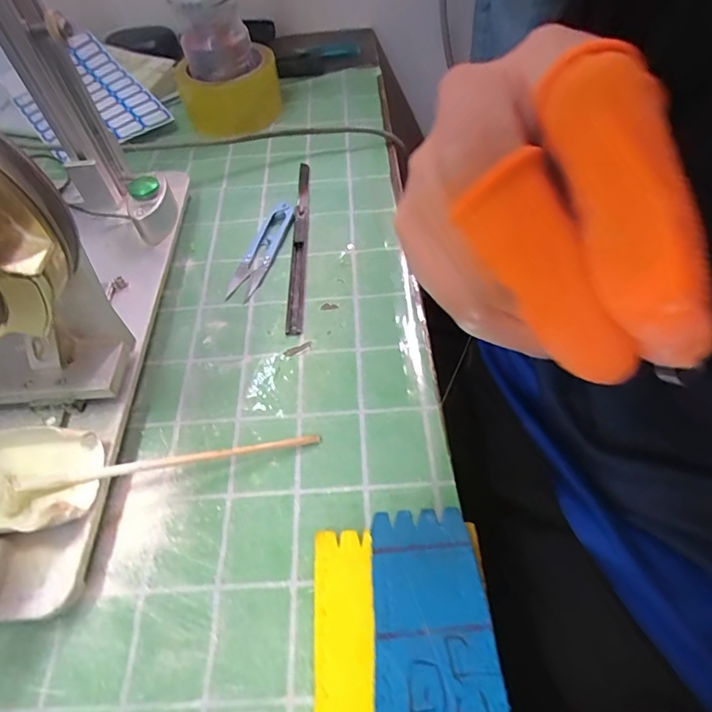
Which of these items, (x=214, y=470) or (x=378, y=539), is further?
(x=214, y=470)

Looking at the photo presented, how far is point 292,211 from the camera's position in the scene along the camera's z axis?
39.8 cm

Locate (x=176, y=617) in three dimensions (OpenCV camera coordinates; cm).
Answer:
(-8.8, 12.8, 23.4)

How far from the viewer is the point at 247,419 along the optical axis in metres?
0.30

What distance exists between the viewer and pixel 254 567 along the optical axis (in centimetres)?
24.5

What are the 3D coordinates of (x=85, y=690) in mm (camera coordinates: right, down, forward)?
(-126, 155, 221)

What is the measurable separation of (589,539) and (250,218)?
1.144 feet

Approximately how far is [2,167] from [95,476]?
0.16 metres

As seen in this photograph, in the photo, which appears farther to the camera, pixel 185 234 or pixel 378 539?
pixel 185 234

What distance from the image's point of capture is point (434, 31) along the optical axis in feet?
2.08

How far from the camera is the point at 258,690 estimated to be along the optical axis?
0.703ft

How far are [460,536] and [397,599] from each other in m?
0.04

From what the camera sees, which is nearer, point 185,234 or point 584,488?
point 584,488

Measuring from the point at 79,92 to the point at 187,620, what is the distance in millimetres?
366

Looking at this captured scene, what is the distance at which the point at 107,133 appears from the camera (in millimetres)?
391

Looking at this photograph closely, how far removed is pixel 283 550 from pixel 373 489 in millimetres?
57

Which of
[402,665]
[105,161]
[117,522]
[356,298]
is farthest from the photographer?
[105,161]

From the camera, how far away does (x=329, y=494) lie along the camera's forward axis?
26.6 centimetres

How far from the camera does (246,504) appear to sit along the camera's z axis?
0.27 meters

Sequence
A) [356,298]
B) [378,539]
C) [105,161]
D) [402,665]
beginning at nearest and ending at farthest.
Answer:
1. [402,665]
2. [378,539]
3. [356,298]
4. [105,161]

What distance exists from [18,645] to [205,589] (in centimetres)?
9.3

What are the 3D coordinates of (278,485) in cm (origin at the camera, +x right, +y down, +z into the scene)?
(-4.4, 7.4, 27.1)

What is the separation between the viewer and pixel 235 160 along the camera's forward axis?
17.85 inches
